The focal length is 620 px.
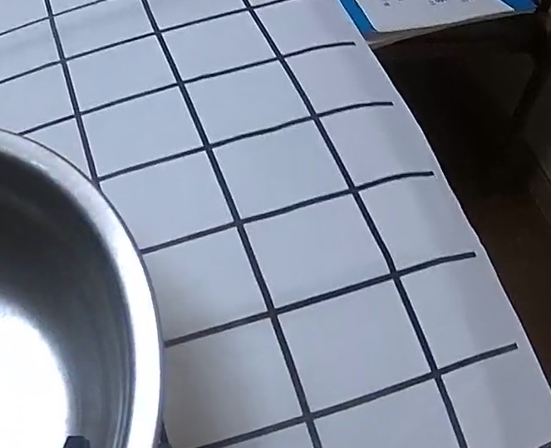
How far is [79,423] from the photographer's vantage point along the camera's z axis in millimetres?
157

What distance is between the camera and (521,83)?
960mm

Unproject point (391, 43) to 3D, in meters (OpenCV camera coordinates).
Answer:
(0.145, -0.215, 0.713)

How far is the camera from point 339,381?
0.657 feet

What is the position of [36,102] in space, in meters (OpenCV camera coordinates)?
(-0.105, -0.057, 0.262)

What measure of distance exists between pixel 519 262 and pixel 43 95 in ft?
3.117

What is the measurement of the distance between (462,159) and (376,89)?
2.931ft

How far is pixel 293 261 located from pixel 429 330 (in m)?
0.054

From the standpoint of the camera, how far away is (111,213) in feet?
0.498

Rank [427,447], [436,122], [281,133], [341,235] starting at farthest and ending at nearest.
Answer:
[436,122] > [281,133] > [341,235] > [427,447]

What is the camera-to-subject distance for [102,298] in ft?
0.506

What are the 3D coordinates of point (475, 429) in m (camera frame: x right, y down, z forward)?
(0.070, 0.065, 0.192)

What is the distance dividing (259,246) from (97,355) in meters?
0.083

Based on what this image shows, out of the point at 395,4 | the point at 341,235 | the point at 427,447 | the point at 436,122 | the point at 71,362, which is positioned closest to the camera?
the point at 71,362

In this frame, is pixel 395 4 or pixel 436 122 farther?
pixel 436 122

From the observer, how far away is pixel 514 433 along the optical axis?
0.191 m

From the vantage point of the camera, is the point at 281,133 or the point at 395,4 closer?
the point at 281,133

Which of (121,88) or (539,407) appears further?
(121,88)

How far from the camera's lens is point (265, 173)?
0.794ft

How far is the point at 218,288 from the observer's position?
217mm

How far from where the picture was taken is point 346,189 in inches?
9.41

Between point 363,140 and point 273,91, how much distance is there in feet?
0.147
